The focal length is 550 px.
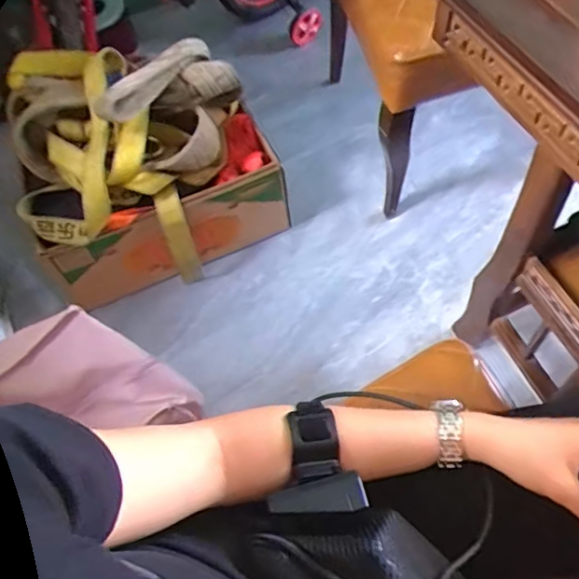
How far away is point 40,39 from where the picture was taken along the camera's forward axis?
161.4 centimetres

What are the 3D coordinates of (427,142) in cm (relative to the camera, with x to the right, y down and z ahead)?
(36.3, -38.8, 144.6)

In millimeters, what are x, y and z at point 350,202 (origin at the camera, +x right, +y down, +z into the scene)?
(150, -215, 1363)

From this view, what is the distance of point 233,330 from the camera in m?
1.236

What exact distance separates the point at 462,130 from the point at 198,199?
0.766 metres

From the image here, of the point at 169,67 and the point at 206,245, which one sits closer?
the point at 169,67

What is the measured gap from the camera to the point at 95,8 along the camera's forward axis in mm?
2004

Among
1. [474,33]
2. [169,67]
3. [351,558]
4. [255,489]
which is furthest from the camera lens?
[169,67]

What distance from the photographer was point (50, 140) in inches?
42.38

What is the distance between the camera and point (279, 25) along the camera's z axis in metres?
1.938

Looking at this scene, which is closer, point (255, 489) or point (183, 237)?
point (255, 489)

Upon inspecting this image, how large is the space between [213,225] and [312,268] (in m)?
0.249

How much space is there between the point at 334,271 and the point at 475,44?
28.49 inches

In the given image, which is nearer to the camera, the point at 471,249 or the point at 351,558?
the point at 351,558

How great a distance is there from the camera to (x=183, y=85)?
3.624 ft

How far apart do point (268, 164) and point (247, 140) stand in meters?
0.110

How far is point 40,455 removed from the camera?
0.789ft

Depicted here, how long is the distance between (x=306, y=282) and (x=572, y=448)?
0.893 metres

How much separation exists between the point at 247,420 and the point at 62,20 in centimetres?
147.8

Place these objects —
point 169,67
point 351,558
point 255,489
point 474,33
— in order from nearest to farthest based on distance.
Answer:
1. point 351,558
2. point 255,489
3. point 474,33
4. point 169,67

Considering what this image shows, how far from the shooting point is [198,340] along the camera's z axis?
1.226m

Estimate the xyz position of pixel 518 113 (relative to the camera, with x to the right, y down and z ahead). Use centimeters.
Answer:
(24.8, -19.0, 59.2)

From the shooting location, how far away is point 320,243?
131.7 centimetres
